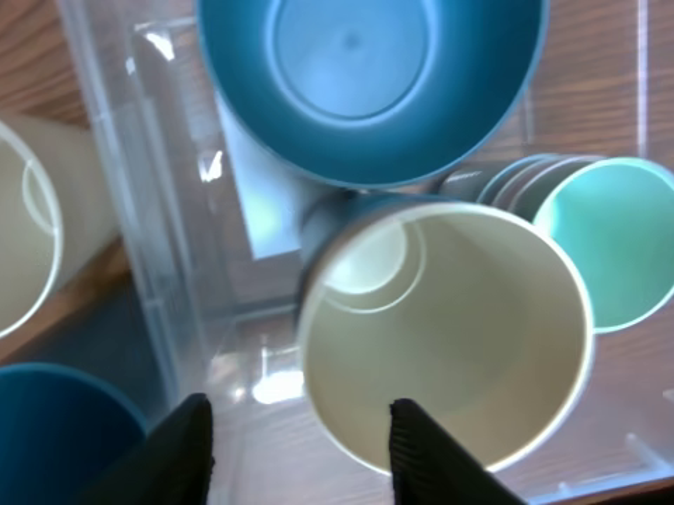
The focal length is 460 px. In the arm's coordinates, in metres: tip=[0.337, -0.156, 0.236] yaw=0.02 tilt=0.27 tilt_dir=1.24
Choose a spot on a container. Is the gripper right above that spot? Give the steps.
Container: pixel (629, 97)
Where the gripper would land: (273, 232)
Error right in the picture ≈ 0.260 m
Error up in the picture ≈ 0.098 m
Picture right, in the arm's axes = (cos(yaw), sin(yaw)) = (cos(0.02), sin(0.02)) = (1.000, 0.020)
Picture up, in the arm's axes = (-sin(yaw), cos(yaw)) = (-0.020, 1.000)
Move = error right × picture right + error up × picture up = 0.260 × (1.000, 0.020) + 0.098 × (-0.020, 1.000) = (0.258, 0.103) m
Target = tip + move = (0.337, -0.156) + (0.258, 0.103) = (0.595, -0.053) m
Length of the move = √(0.258² + 0.103²) = 0.278 m
Lined up (within 0.02 m)? 0.278 ≥ 0.02, so no
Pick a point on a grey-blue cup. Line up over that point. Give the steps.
Grey-blue cup: pixel (369, 84)
Where the gripper would land: (273, 232)
Error right in the picture ≈ 0.060 m
Error up in the picture ≈ 0.098 m
Picture right, in the arm's axes = (cos(yaw), sin(yaw)) = (cos(0.02), sin(0.02)) = (1.000, 0.020)
Picture up, in the arm's axes = (-sin(yaw), cos(yaw)) = (-0.020, 1.000)
Move = error right × picture right + error up × picture up = 0.060 × (1.000, 0.020) + 0.098 × (-0.020, 1.000) = (0.058, 0.099) m
Target = tip + move = (0.337, -0.156) + (0.058, 0.099) = (0.395, -0.057) m
Length of the move = √(0.058² + 0.099²) = 0.115 m
Lined up already (within 0.02 m)? 0.115 ≥ 0.02, so no
